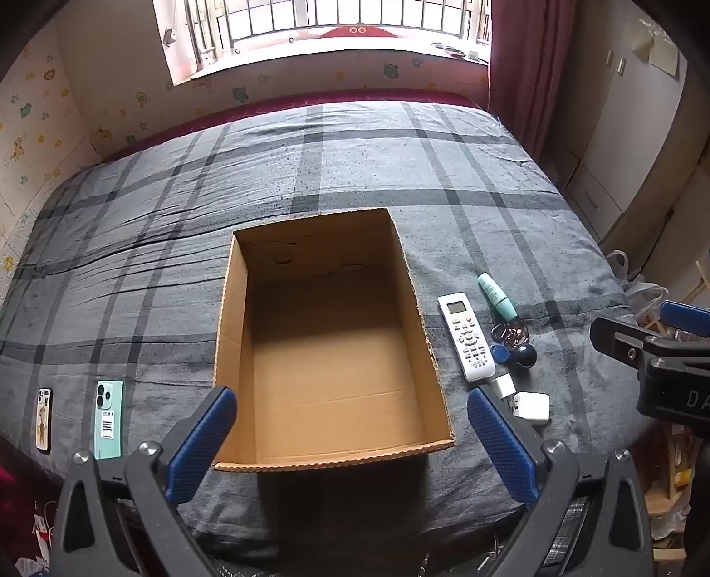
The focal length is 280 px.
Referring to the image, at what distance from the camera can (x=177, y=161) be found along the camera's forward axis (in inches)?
27.74

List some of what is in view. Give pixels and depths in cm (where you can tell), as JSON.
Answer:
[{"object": "green phone", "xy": [109, 419]}, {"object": "small white charger", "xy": [501, 386], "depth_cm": 32.2}, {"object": "teal tube", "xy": [496, 295], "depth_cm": 40.1}, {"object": "larger white charger", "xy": [531, 407], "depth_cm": 29.8}, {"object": "white remote", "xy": [466, 337], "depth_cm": 36.7}, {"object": "window", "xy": [327, 22]}]

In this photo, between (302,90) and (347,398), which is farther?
(302,90)

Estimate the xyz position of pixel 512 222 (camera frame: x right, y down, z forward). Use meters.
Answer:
(0.335, -0.146, 0.520)

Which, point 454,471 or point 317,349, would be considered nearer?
point 454,471

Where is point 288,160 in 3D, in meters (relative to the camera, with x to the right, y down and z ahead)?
(-0.167, -0.332, 0.654)

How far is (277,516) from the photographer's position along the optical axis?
0.798 ft

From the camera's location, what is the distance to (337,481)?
27.5cm

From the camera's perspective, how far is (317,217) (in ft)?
1.181

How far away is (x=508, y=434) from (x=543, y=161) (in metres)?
1.660

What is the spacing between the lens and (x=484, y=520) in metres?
0.235

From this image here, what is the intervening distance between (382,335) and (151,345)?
0.389 metres

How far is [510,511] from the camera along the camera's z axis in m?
0.235

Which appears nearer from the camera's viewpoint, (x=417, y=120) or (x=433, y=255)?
(x=433, y=255)

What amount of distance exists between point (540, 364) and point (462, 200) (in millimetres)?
370

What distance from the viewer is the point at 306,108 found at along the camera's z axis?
2.665ft

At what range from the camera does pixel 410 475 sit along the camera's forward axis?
27.6 centimetres

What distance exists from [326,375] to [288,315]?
111 millimetres
